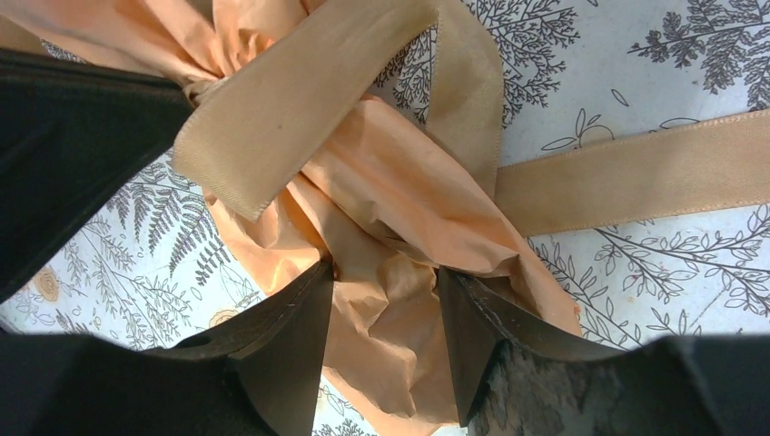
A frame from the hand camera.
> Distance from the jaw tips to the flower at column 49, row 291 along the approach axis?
Roughly 6 cm.
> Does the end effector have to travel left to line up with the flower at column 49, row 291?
yes
